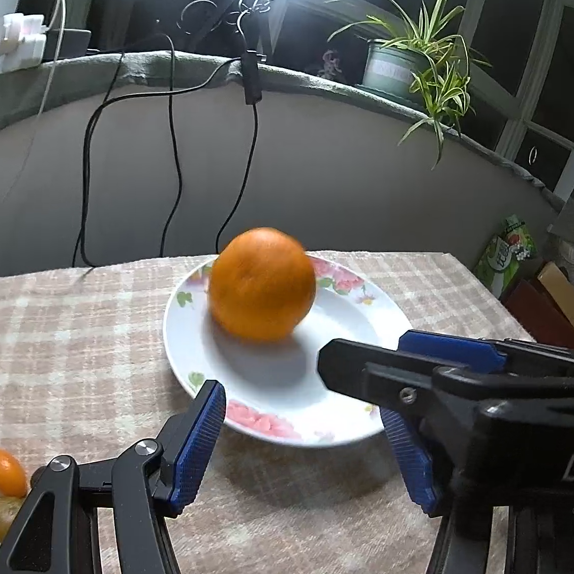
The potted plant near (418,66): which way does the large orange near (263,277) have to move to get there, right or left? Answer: right
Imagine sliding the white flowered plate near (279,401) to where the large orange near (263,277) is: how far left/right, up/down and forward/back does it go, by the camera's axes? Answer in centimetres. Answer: 1.0 to the left; 7.6 up; 0.1 forward
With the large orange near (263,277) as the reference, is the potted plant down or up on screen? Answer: up
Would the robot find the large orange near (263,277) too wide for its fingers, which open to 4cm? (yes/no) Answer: Yes
